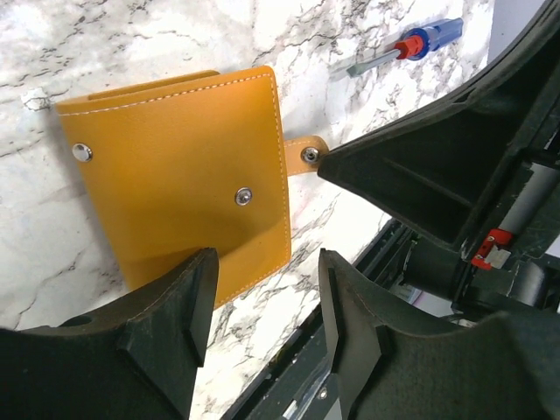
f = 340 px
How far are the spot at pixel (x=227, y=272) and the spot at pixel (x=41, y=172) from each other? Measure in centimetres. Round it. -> 9
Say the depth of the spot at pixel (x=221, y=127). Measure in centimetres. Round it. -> 14
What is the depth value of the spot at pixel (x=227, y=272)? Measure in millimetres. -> 165
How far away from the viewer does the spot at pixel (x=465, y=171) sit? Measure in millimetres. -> 147
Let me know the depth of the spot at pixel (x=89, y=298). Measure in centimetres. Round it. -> 14
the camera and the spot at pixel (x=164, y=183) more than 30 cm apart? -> No
